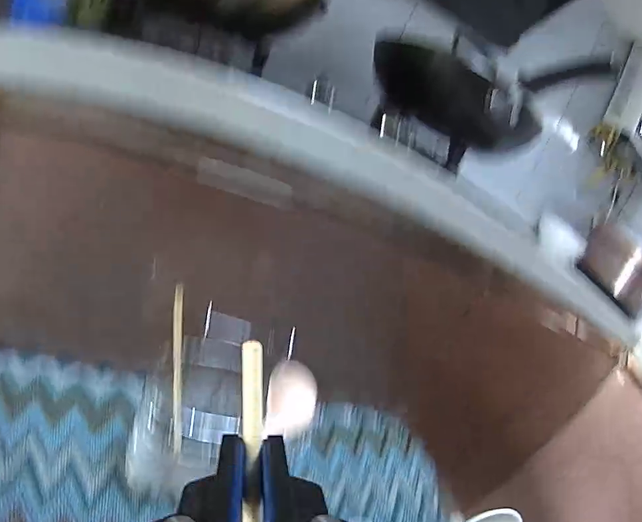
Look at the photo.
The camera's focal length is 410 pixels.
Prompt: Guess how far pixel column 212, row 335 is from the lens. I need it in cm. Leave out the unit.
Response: 42.5

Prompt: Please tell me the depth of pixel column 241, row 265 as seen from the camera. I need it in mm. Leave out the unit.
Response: 393

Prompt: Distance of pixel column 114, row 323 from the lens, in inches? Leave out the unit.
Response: 15.1

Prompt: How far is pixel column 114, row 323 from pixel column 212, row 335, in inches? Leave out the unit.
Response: 4.2

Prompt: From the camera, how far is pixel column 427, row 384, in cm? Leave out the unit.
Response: 57.6

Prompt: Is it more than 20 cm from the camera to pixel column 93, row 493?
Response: Yes

